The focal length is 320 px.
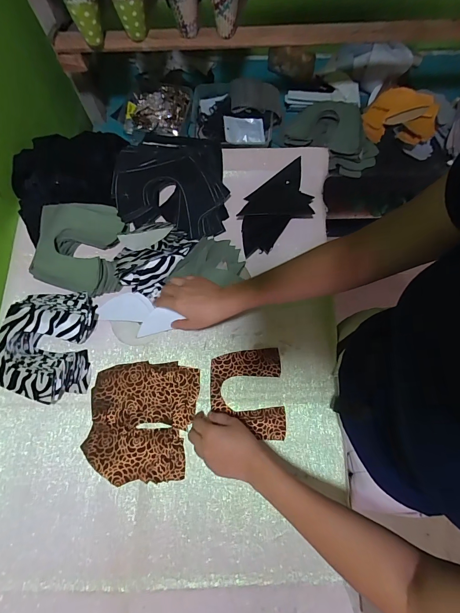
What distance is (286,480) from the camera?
1.285 feet

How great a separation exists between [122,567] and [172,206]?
2.008ft

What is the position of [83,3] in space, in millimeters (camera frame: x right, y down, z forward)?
(-253, -523, 554)

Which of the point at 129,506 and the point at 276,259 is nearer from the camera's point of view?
the point at 129,506

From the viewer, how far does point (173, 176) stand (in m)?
0.634

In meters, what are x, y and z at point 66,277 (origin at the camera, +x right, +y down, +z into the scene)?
(-0.294, -0.052, 0.579)

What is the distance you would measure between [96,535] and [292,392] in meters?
0.373

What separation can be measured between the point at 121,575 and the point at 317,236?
64.8cm

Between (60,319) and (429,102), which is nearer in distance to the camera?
(60,319)

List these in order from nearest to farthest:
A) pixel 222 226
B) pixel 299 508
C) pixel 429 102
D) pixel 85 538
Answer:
pixel 299 508 → pixel 85 538 → pixel 222 226 → pixel 429 102

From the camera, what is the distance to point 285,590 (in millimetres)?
465

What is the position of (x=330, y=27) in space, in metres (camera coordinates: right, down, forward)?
(0.192, -0.534, 0.616)

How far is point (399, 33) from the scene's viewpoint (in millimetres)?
622

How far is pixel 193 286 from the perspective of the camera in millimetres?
502

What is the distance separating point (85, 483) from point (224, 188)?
0.569m

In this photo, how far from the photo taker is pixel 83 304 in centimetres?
55.8

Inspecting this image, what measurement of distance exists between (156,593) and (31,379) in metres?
0.365

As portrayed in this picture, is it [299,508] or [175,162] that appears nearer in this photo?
[299,508]

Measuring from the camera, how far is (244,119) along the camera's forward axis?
783 millimetres

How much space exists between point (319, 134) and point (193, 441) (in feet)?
2.577

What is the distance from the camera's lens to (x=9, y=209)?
1.995ft

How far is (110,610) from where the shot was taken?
0.457 metres

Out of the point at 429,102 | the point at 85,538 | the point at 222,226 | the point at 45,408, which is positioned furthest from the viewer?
the point at 429,102
